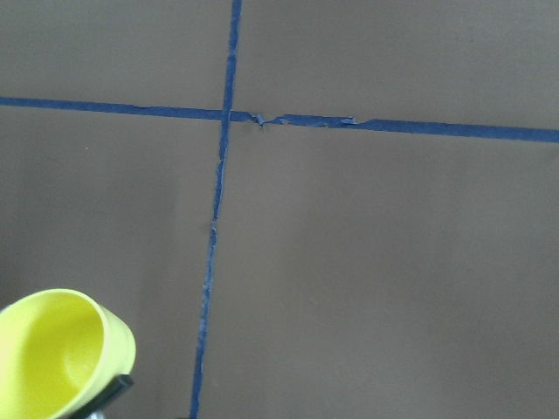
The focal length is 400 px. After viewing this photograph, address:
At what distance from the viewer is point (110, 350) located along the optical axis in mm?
258

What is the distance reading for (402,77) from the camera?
0.347 metres

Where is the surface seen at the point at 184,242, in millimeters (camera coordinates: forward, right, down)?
(412, -98, 35)

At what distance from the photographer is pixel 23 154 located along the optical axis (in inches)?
18.73

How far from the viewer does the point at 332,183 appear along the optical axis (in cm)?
36.7

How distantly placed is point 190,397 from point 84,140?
0.984 feet

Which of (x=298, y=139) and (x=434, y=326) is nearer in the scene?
(x=434, y=326)

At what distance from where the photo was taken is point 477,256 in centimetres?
33.1

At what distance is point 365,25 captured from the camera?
0.356 meters

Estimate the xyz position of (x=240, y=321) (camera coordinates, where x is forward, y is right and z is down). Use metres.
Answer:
(0.395, -0.039, 0.111)

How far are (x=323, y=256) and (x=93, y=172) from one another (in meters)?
0.271

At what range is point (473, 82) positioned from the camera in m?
0.331

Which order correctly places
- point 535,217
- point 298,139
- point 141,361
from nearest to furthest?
1. point 535,217
2. point 298,139
3. point 141,361

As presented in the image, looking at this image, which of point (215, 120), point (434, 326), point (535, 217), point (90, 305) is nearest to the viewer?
point (90, 305)

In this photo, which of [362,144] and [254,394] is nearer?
[362,144]

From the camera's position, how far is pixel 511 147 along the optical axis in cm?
32.3

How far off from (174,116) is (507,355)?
1.223 feet

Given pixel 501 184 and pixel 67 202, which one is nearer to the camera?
pixel 501 184

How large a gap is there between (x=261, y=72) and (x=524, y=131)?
0.762 ft

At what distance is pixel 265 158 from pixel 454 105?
0.170 m

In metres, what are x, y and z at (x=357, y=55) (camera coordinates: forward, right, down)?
(0.358, 0.068, -0.136)

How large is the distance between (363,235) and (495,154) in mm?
125

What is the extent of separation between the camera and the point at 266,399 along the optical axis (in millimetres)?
388
